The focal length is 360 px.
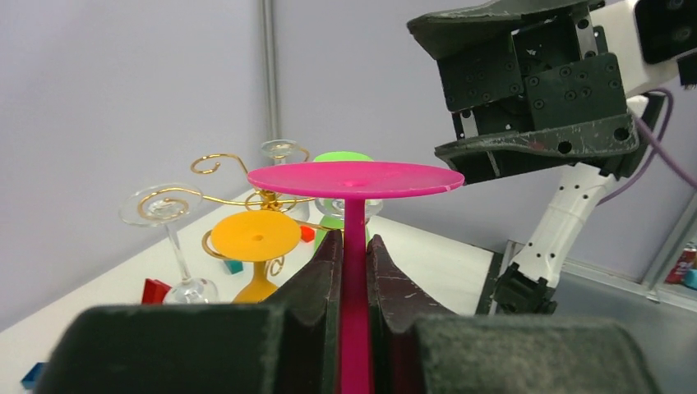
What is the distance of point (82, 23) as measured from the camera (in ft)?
1.948

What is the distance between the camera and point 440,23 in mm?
178

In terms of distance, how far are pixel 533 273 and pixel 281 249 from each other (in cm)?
43.6

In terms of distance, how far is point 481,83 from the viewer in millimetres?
233

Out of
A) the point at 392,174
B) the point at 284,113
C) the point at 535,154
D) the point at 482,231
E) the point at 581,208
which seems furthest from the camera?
the point at 284,113

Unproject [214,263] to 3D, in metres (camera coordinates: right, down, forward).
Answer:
(-0.306, 0.146, 0.773)

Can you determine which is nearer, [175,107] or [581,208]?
[581,208]

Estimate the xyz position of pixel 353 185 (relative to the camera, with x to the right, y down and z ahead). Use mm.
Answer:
(0, -4, 118)

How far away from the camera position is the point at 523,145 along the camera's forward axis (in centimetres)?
19.0

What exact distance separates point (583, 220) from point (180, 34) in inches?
33.30

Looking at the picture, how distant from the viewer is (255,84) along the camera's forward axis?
3.257ft

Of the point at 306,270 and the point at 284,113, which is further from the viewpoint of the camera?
the point at 284,113

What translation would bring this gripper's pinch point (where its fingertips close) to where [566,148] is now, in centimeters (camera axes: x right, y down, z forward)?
(12.2, -4.7, 5.4)

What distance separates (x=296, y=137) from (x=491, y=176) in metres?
0.904

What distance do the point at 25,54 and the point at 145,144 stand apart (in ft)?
0.800

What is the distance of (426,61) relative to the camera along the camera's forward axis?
2.676 ft

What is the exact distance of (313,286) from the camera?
0.091 metres

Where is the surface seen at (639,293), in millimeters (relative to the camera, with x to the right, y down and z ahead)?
(613, 207, 754)

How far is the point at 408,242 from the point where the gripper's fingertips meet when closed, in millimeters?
753

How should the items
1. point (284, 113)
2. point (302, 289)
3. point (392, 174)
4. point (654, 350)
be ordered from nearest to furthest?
point (654, 350) → point (302, 289) → point (392, 174) → point (284, 113)

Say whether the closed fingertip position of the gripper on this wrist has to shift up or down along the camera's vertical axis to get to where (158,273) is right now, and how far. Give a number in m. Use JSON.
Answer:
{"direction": "down", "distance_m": 0.141}

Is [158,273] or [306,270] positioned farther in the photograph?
[158,273]

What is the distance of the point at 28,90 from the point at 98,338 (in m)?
0.742

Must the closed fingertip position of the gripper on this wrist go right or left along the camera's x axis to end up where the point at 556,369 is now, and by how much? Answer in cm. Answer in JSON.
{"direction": "right", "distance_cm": 1.7}

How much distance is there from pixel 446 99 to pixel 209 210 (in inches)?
33.30

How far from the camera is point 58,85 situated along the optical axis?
58.8 cm

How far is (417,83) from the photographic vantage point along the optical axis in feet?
2.770
